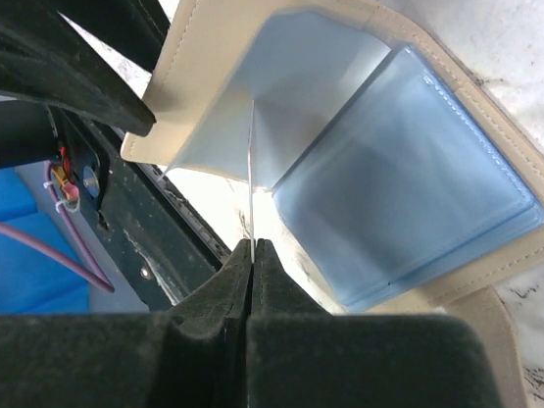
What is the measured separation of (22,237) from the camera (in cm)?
33.9

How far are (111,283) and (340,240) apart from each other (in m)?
0.306

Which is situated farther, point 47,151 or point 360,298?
point 47,151

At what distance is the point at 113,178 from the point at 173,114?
233 millimetres

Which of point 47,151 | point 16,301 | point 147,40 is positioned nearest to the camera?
point 147,40

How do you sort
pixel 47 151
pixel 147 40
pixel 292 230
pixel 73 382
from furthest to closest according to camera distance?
pixel 47 151 → pixel 292 230 → pixel 147 40 → pixel 73 382

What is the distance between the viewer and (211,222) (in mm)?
252

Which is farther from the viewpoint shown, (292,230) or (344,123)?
(292,230)

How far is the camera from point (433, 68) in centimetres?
12.5

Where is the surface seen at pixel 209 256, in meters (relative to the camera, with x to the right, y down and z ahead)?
(-0.045, 0.037, 0.277)

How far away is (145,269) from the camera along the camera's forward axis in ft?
1.109

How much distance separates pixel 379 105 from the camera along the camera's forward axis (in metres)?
0.137

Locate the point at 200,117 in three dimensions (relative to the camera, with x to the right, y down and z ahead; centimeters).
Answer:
(-2.6, -3.2, 14.0)

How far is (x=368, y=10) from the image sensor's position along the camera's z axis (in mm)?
117

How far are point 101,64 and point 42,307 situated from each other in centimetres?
43.0

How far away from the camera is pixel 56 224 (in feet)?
1.644

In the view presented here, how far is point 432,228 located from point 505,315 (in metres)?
0.040

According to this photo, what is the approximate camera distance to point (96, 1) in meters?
0.109

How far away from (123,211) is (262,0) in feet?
0.914

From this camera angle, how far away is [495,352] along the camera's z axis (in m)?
0.138

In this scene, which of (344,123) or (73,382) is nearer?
(73,382)

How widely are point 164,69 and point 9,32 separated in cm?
4.2

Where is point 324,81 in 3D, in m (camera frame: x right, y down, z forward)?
(0.019, -0.044, 0.138)
